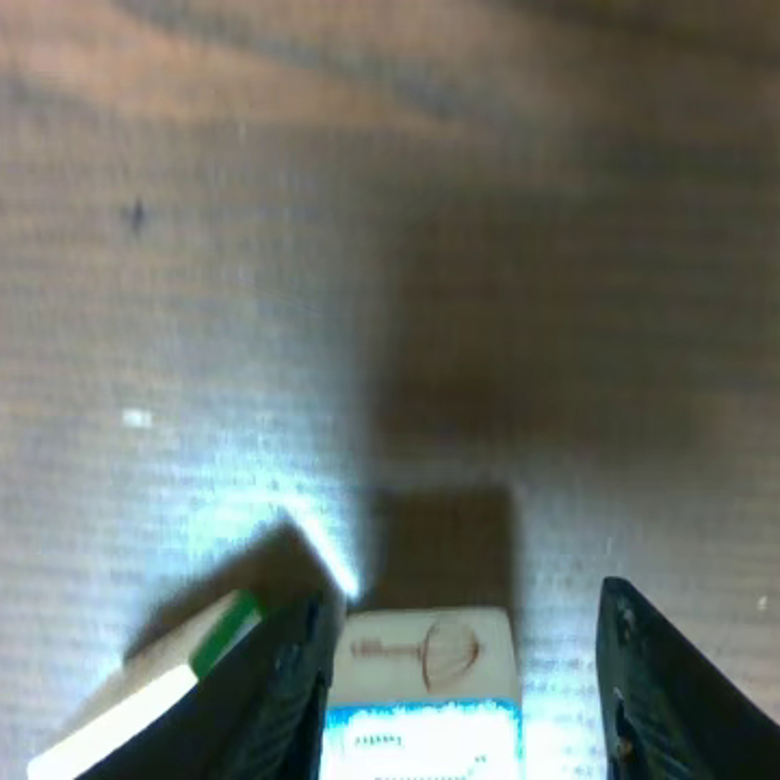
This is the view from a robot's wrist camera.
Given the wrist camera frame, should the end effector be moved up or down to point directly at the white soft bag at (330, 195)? no white soft bag in this image
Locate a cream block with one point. (425, 687)
